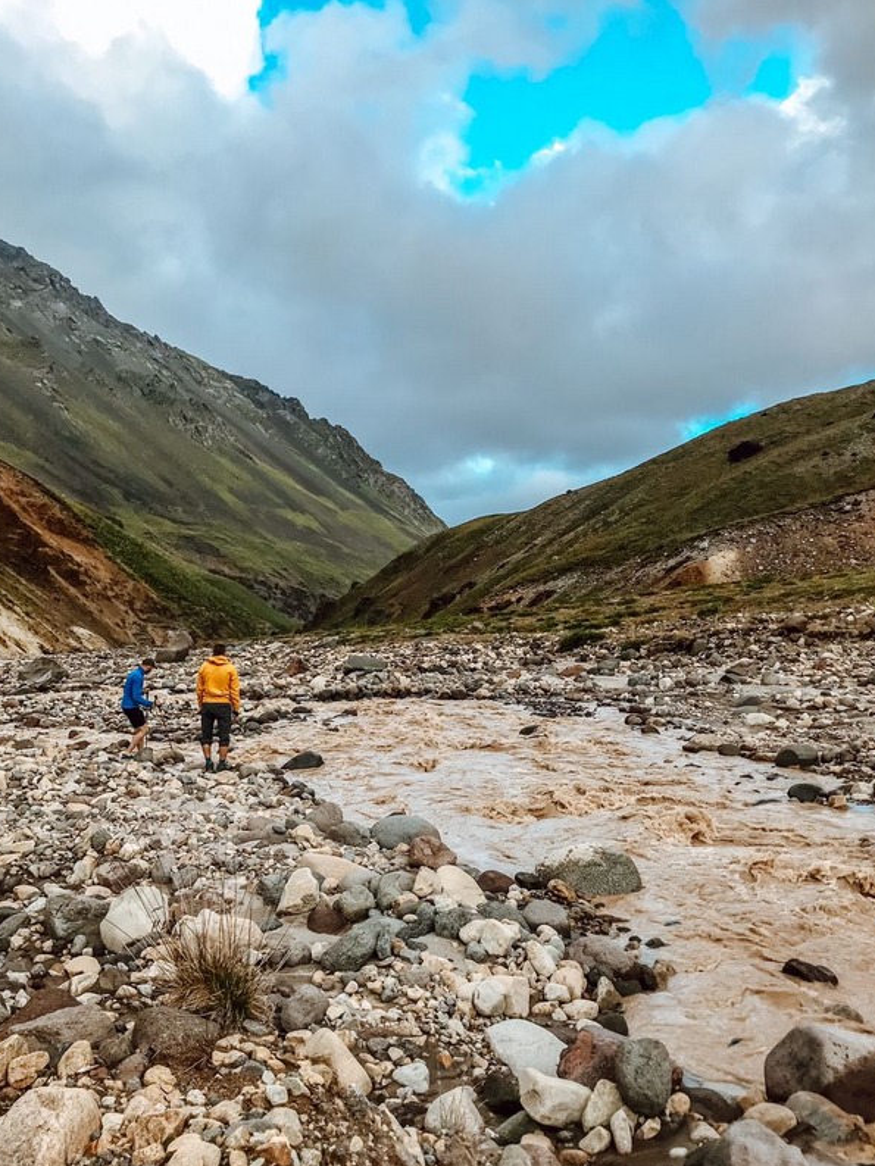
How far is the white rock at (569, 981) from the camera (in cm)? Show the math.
Edges: (557, 967), (584, 992)
Actual size ≈ 32.1 cm
Apparent size = √((584 − 557)² + (992 − 967)²) = 37 px
Focal length ≈ 750 px
Distance = focal length × actual size ÷ apparent size = 750 × 32.1 ÷ 37 = 650.7 cm
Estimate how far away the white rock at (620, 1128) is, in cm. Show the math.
Edges: (623, 1108), (620, 1155)
Actual size ≈ 29.3 cm
Apparent size = √((623 − 620)² + (1155 − 1108)²) = 47 px
Distance = focal length × actual size ÷ apparent size = 750 × 29.3 ÷ 47 = 467.6 cm
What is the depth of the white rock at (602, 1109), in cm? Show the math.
Edges: (615, 1085), (584, 1131)
Actual size ≈ 35.9 cm
Apparent size = √((615 − 584)² + (1131 − 1085)²) = 55 px
Distance = focal length × actual size ÷ apparent size = 750 × 35.9 ÷ 55 = 489.5 cm
